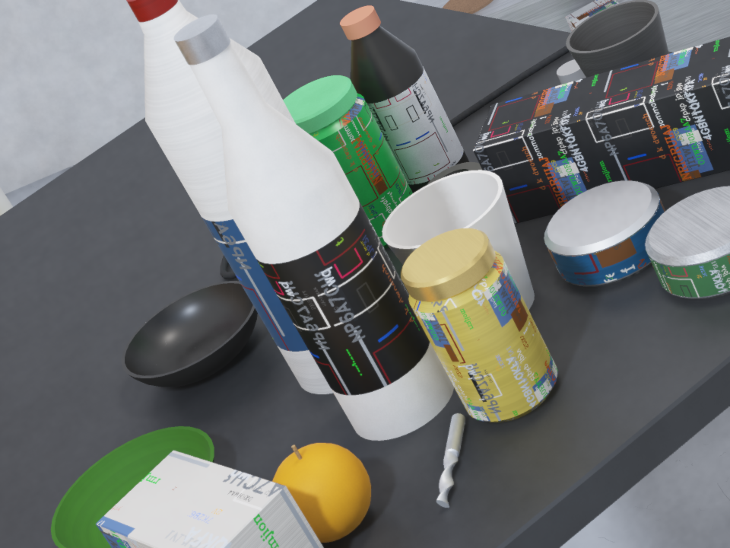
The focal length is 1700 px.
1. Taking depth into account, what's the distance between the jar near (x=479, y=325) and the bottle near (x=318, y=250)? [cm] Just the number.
11
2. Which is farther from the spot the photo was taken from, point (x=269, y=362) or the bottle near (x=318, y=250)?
point (x=269, y=362)
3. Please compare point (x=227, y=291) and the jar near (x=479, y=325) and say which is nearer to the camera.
jar near (x=479, y=325)
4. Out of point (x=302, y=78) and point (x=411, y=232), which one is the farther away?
point (x=302, y=78)
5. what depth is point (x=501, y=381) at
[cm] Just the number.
107
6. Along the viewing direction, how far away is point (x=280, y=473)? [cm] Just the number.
105
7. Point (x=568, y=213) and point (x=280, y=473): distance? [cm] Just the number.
30
